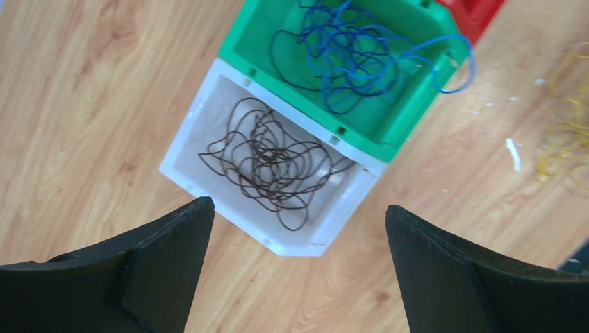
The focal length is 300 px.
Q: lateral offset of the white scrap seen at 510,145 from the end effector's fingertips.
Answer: right: 209 millimeters
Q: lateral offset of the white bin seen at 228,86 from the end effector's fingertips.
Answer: left: 68 millimeters
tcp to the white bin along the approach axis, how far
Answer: 153 millimeters
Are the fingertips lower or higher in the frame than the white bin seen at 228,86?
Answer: lower
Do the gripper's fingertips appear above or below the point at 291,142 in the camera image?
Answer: below
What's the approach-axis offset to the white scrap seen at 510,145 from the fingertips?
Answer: 132 millimeters
